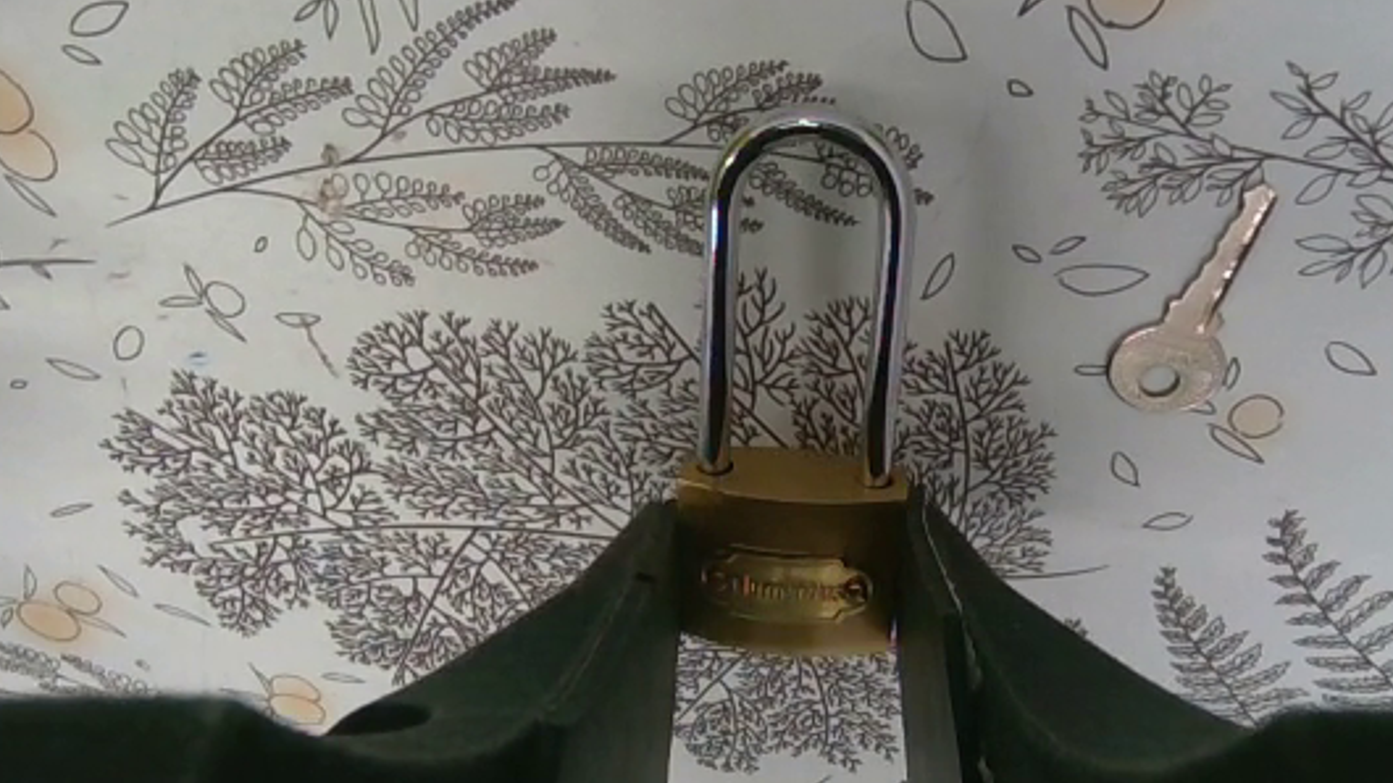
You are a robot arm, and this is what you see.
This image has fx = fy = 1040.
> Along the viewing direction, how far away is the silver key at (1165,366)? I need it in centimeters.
Approximately 14.0 centimeters
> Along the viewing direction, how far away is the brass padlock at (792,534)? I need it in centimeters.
Approximately 13.4 centimeters
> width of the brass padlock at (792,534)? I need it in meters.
Approximately 0.026 meters
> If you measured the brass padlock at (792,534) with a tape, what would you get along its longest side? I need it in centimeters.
Approximately 7.0 centimeters
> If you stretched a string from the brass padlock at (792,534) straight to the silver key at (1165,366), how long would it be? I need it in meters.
Approximately 0.055 meters
